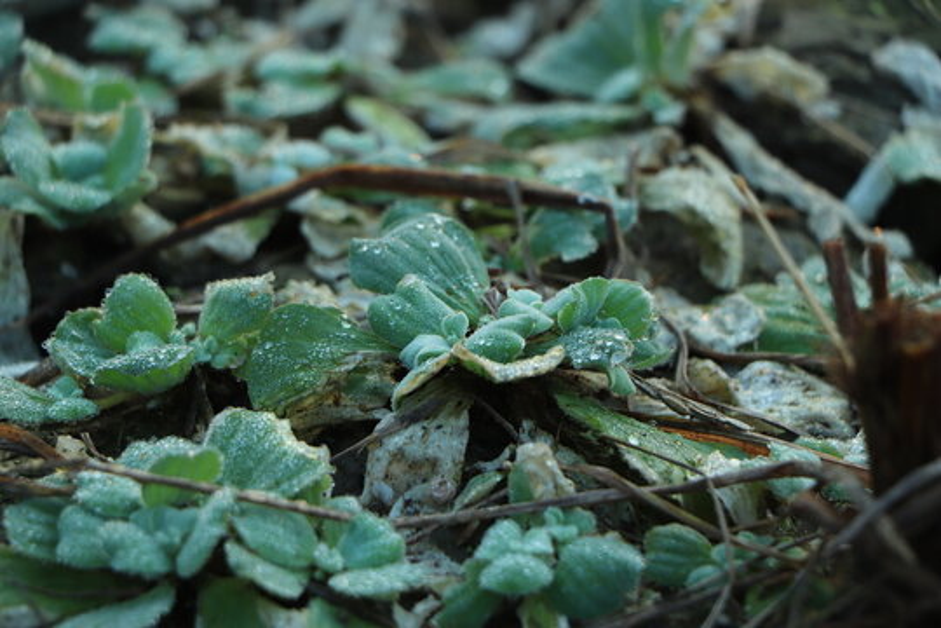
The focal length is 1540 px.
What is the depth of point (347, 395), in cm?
51.7
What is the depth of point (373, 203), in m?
0.670
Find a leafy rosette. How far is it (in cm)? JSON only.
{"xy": [124, 341], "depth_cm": 51.9}
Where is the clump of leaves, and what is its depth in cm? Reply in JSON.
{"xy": [453, 321], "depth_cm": 50.3}
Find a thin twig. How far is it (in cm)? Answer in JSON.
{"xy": [349, 180], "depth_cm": 63.6}
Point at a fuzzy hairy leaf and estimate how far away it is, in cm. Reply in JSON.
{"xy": [302, 353], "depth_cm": 51.5}
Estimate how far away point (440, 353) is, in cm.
49.3
